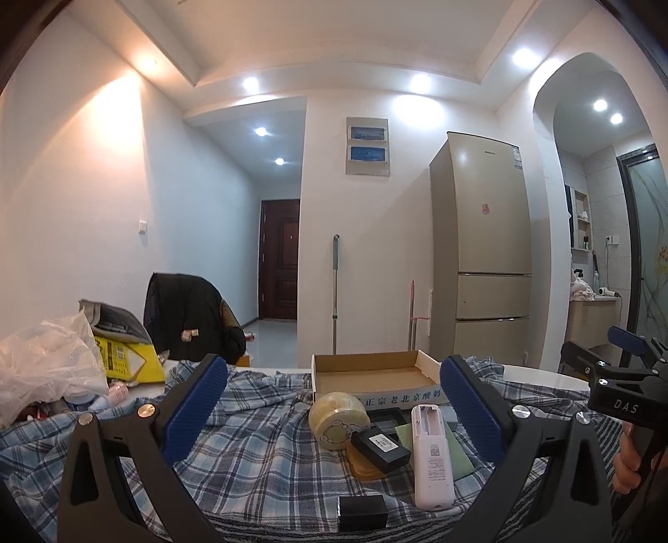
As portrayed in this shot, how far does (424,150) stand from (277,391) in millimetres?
1920

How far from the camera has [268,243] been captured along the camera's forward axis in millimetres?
4484

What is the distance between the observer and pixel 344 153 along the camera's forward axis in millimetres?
1738

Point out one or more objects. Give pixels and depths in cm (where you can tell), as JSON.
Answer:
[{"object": "shallow open cardboard box", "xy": [375, 374], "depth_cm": 51.8}, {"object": "small black block", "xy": [362, 511]}, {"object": "fridge", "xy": [484, 259], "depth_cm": 122.1}, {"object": "yellow package", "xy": [123, 361], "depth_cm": 38.0}, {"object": "jacket-draped chair", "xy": [188, 321], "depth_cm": 130.8}, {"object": "plaid cloth", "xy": [259, 450], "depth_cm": 26.1}]

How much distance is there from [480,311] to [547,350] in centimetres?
75.0

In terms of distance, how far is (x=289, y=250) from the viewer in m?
4.434

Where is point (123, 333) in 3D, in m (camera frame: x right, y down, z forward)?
(-0.515, 0.127, 0.461)

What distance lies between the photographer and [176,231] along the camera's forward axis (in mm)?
2089

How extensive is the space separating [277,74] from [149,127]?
1137mm

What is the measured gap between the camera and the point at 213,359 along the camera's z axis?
96 millimetres

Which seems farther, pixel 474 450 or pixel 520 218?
pixel 520 218

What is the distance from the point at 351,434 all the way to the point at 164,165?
2.454 m

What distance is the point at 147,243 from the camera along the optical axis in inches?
66.15

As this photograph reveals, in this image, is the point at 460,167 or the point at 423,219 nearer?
the point at 460,167

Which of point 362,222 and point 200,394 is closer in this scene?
point 200,394

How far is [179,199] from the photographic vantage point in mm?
2071

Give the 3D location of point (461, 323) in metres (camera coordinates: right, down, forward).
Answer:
(0.683, 0.224, 1.250)

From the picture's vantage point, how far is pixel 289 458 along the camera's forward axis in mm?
246
